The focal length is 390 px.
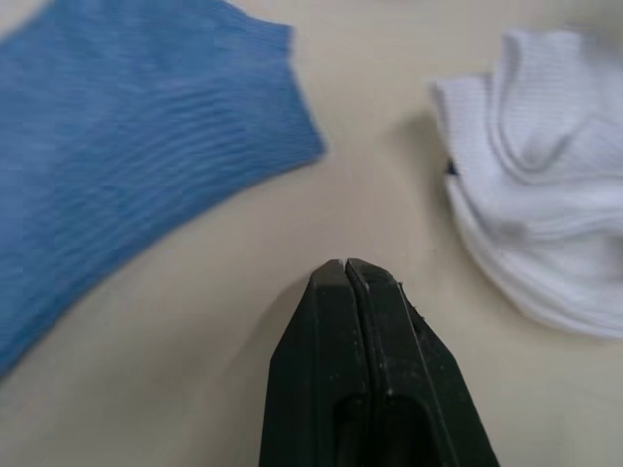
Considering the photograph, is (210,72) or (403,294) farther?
(210,72)

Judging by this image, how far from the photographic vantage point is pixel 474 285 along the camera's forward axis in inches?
4.42

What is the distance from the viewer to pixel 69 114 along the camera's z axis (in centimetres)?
11.2

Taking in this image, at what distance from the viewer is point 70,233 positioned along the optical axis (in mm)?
98

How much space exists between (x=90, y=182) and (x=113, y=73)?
0.040 m

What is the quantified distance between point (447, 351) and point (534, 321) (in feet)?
0.189

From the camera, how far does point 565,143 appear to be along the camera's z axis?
12.3 centimetres

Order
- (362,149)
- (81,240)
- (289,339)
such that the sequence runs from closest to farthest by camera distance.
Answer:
(289,339) → (81,240) → (362,149)

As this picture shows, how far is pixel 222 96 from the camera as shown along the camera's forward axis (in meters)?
0.123

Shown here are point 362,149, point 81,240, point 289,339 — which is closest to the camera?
point 289,339

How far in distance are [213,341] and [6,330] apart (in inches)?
1.83

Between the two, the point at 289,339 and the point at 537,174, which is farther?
the point at 537,174

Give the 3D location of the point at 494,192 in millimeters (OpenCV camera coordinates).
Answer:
(55, -12, 118)

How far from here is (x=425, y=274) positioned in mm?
113

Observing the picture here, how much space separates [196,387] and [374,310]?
5.0 centimetres

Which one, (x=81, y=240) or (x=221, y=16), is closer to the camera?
(x=81, y=240)

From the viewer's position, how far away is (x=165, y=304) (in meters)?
0.100

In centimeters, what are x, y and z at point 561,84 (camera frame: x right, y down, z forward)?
(8.5, -5.1, 13.2)

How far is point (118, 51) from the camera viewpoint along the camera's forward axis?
0.407ft

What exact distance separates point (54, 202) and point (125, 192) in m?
0.017

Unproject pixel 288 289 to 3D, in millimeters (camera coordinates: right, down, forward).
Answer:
(-6, 15, 107)

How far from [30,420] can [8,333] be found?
2.0 cm

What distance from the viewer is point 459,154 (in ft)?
0.397
